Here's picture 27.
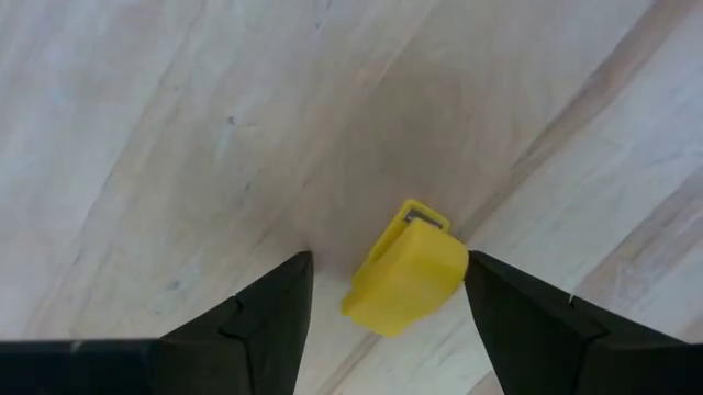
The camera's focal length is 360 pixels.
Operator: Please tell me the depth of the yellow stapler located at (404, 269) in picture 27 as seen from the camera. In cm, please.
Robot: 9.7
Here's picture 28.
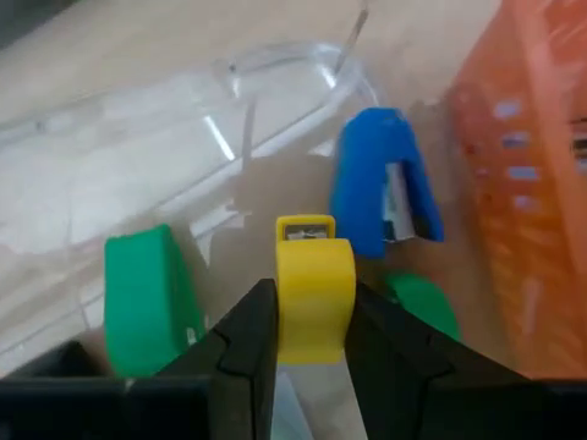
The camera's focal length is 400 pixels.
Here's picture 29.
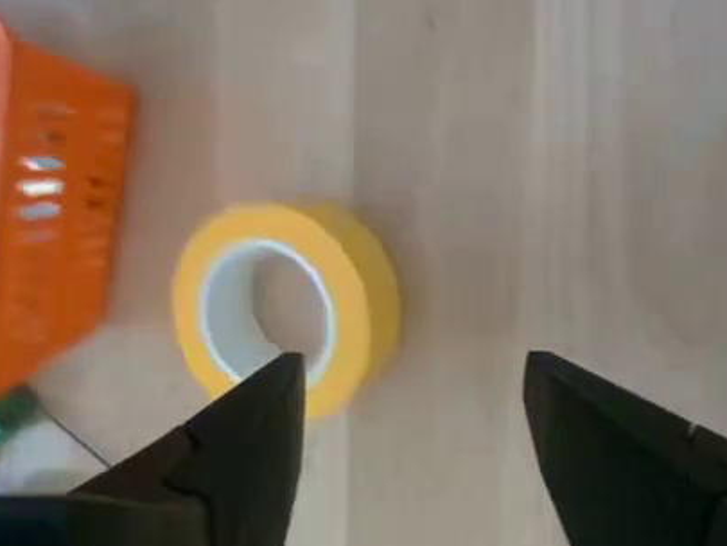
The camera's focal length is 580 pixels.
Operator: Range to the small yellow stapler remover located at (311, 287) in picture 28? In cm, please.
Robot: 8.7
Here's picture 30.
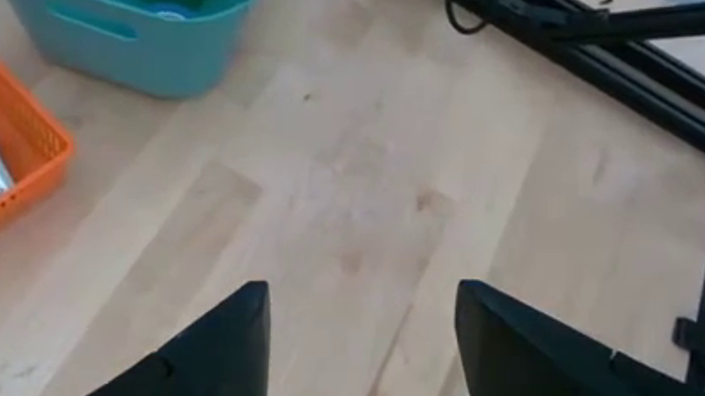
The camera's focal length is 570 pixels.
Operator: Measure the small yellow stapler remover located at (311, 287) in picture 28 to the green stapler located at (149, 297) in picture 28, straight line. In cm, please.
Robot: 4.3
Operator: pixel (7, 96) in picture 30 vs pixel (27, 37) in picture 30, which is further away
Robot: pixel (27, 37) in picture 30
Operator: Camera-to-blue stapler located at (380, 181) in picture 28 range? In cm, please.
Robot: 10.5
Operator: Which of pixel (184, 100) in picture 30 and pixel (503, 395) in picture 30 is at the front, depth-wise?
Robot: pixel (503, 395) in picture 30
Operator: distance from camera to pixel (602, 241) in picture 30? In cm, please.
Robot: 51.4
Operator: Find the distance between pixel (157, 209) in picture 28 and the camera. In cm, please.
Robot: 12.5
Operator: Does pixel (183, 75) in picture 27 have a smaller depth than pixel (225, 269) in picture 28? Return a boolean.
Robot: true
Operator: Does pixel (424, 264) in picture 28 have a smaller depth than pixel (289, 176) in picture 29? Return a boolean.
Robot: true
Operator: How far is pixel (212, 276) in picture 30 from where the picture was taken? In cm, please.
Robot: 39.7
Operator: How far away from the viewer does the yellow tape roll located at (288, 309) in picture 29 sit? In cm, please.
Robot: 18.1
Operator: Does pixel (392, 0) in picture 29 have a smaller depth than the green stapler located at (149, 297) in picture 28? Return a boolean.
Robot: false
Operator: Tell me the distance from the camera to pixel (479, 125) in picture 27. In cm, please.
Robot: 10.0
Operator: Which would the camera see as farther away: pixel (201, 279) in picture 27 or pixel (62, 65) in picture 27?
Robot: pixel (201, 279) in picture 27
